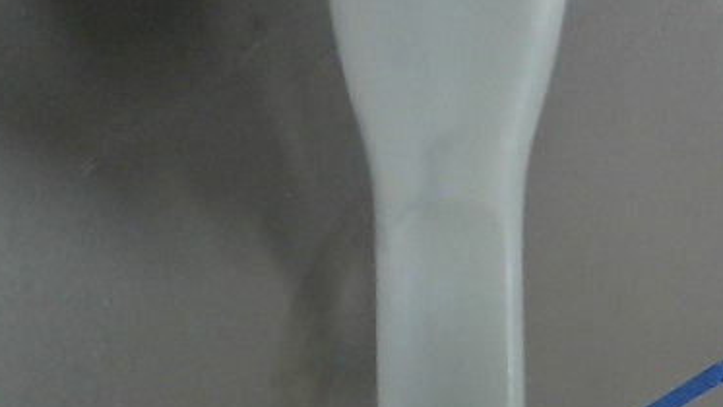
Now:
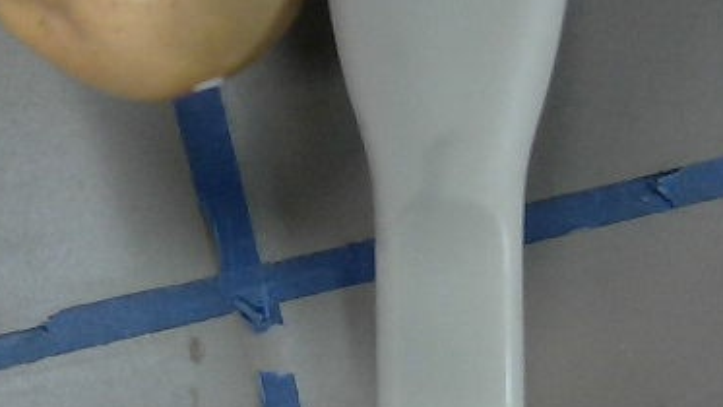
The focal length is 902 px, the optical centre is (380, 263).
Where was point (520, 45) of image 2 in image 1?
moved
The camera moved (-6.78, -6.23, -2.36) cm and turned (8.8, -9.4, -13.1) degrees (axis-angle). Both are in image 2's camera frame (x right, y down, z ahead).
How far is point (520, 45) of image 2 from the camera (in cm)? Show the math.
Match in image 1: it moved, so can't triangulate
Estimated depth: about 12.7 cm
